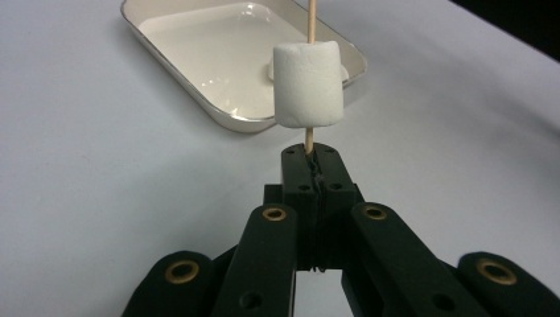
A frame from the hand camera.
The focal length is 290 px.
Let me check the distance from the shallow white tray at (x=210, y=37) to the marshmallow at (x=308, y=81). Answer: The real-world distance between the shallow white tray at (x=210, y=37) and the marshmallow at (x=308, y=81) is approximately 176 mm.
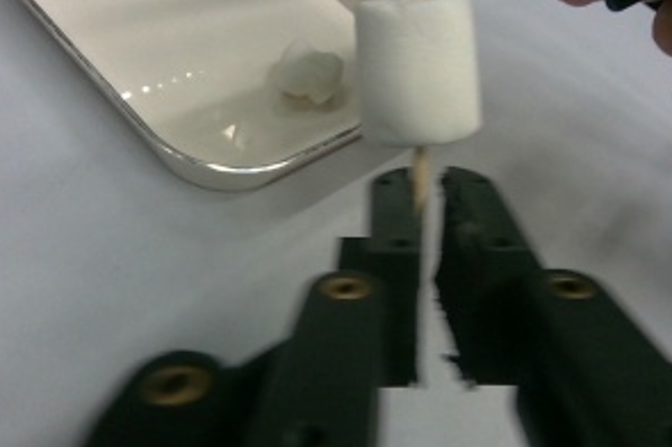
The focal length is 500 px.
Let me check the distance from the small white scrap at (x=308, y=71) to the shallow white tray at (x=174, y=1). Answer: The real-world distance between the small white scrap at (x=308, y=71) and the shallow white tray at (x=174, y=1) is approximately 73 mm.
